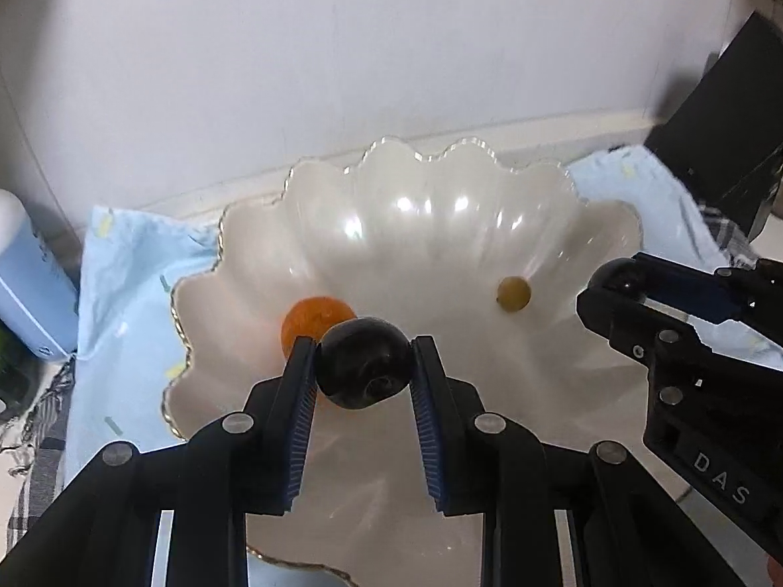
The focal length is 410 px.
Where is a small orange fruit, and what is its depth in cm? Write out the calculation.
Position in the image: (309, 316)
Opposite edges: (280, 338), (340, 300)
Apparent span = √((340 - 280)² + (338 - 300)²) = 71 px
Physical span ≈ 3.9 cm
Depth = focal length × physical span / apparent span = 410 × 3.9 / 71 = 22.5 cm
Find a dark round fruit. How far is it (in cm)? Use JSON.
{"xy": [364, 375], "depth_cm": 10.5}
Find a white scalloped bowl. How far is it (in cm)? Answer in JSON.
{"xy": [434, 217], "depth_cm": 28.6}
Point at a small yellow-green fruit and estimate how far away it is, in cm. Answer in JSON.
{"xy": [514, 293], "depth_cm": 24.3}
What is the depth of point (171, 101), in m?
0.22
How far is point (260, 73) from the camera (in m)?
0.23
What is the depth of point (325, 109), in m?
0.27
